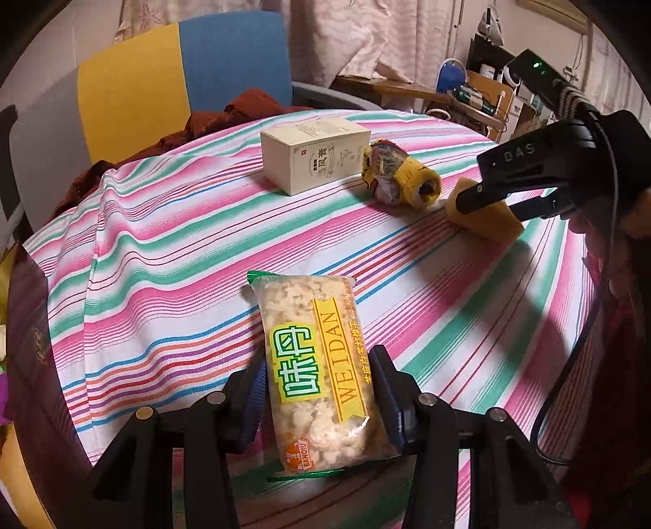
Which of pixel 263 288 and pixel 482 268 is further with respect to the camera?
pixel 482 268

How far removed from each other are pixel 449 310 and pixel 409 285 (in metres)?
0.031

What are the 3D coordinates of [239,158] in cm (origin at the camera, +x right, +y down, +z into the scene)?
(-9.4, -14.8, 25.6)

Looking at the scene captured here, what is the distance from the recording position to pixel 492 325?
0.137 meters

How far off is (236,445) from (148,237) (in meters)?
0.188

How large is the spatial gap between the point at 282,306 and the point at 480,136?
65.9 centimetres

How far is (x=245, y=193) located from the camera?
21.4 centimetres

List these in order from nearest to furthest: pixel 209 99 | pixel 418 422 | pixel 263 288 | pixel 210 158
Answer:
pixel 418 422 < pixel 263 288 < pixel 210 158 < pixel 209 99

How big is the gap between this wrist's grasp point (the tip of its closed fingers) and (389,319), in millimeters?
44

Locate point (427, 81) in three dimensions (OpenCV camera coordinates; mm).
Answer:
(656, -1246, 1050)

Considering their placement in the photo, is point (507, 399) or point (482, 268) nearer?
point (507, 399)

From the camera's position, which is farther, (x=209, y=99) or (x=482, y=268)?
(x=209, y=99)

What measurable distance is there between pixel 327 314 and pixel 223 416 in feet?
0.211

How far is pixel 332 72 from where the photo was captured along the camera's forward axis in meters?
0.689

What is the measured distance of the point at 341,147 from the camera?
0.208m

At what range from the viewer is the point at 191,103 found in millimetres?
568

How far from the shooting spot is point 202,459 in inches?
1.89

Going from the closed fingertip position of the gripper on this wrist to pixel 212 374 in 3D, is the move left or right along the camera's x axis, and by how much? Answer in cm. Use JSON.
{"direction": "left", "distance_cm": 5.4}

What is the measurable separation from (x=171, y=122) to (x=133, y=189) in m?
0.591

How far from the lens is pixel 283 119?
0.320 metres

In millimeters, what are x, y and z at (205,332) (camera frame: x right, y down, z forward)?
(-65, 27, 129)

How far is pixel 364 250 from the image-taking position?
6.88 inches

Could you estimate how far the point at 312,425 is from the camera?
85 mm

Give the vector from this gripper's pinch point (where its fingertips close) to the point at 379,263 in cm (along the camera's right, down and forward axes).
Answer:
(4.1, -5.0, 3.7)

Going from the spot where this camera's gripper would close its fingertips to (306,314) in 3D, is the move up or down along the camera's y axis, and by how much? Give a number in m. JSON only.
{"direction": "up", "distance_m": 0.021}

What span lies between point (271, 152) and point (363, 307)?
0.159 metres

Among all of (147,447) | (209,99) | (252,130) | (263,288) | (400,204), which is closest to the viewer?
(147,447)
